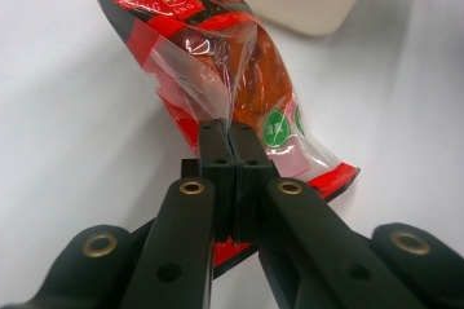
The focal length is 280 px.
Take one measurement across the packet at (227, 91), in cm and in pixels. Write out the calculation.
True size ≈ 5.5 cm
Opposite edges: (177, 125), (279, 57)
Apparent size = √((279 − 177)² + (125 − 57)²) = 123 px
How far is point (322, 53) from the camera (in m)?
0.208
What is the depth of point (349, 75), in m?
0.199
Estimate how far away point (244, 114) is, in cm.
11.8
